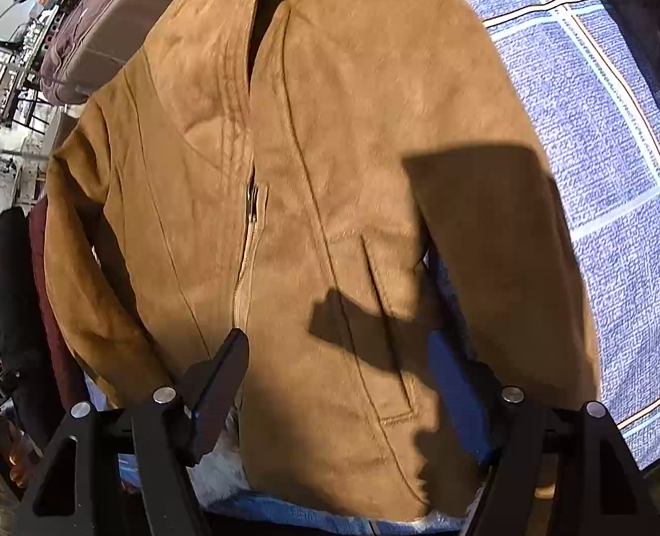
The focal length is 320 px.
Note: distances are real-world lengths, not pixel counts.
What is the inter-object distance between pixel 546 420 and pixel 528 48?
0.196 m

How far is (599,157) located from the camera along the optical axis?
118 millimetres

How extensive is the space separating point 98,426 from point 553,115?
237mm

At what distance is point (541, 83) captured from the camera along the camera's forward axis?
0.419ft

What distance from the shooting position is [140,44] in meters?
0.759

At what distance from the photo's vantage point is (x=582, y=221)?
12.6 centimetres

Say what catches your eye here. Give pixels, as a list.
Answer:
- jacket [327,162]

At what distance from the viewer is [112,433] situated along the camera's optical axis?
0.061 m

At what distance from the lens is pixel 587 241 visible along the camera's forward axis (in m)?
0.125

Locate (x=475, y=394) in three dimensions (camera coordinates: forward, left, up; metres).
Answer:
(0.074, -0.039, -0.035)

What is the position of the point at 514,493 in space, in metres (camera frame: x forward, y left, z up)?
(0.041, -0.035, -0.044)

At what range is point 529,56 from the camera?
0.128m

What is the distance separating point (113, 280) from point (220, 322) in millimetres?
189

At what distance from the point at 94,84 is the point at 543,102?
4.499 ft

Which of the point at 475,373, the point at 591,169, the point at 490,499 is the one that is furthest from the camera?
the point at 591,169

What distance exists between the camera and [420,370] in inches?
5.04

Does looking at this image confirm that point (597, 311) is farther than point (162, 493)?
Yes

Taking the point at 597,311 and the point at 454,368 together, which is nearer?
the point at 454,368
